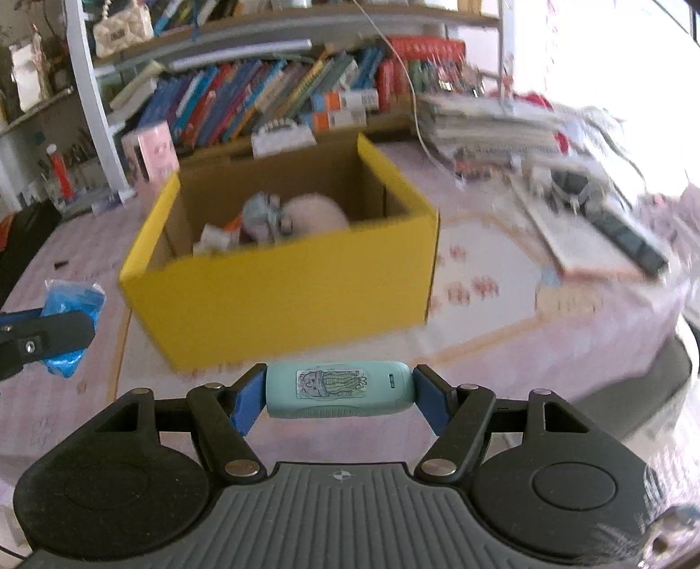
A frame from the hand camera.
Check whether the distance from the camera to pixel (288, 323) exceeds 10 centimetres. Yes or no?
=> yes
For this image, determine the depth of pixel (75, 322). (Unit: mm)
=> 115
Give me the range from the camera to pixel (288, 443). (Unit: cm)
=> 22.7
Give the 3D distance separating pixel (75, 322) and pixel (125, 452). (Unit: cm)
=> 10.5
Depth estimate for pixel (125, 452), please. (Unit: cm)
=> 5.0
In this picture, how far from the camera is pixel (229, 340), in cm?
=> 25.9
